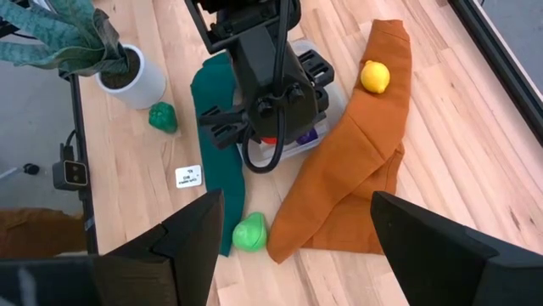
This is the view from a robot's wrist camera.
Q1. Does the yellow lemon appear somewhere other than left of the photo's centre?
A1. Yes

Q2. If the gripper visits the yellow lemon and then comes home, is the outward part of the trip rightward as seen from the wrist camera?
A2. Yes

